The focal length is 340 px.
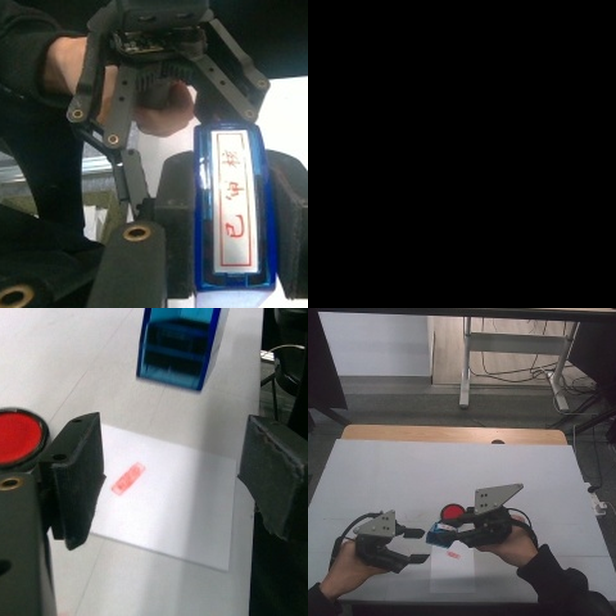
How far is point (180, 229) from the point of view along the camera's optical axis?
76mm

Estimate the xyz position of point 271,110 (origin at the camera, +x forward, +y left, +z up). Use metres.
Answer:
(0.421, -0.152, 0.056)

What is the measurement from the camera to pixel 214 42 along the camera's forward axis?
0.202 meters

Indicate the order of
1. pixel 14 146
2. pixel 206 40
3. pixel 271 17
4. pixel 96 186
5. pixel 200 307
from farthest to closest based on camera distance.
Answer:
pixel 96 186, pixel 271 17, pixel 14 146, pixel 206 40, pixel 200 307

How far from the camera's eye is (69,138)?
0.439 metres

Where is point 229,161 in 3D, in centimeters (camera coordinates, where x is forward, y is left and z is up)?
(9.0, -2.1, -0.2)

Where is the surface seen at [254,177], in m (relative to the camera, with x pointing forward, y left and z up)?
(0.088, -0.027, -0.006)

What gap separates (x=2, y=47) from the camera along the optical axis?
0.971ft

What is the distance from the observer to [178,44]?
19.0cm

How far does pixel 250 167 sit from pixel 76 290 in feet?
0.169

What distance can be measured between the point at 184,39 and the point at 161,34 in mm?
13

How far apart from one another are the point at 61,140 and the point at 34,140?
0.097 ft

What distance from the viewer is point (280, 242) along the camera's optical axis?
8.1cm

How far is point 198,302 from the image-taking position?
0.090 meters

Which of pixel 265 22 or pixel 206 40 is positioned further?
pixel 265 22

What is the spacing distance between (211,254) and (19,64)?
0.852 feet

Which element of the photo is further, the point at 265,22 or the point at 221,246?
the point at 265,22

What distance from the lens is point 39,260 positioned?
14.45 inches

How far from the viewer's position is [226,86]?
0.593ft

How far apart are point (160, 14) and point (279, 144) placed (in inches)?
9.89

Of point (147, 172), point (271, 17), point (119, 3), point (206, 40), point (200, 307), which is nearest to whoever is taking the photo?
point (200, 307)

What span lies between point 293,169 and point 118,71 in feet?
0.415

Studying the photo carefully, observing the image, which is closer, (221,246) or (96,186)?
(221,246)
